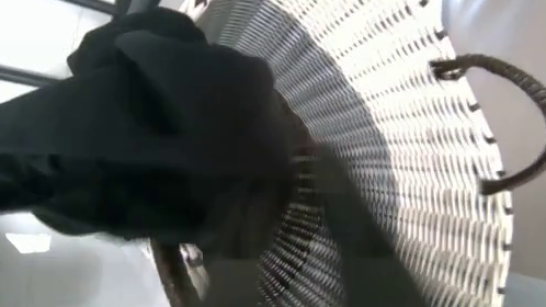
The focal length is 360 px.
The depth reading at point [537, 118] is 0.852 meters.
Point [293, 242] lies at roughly 0.622 meters from the camera.
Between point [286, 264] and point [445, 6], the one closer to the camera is point [286, 264].
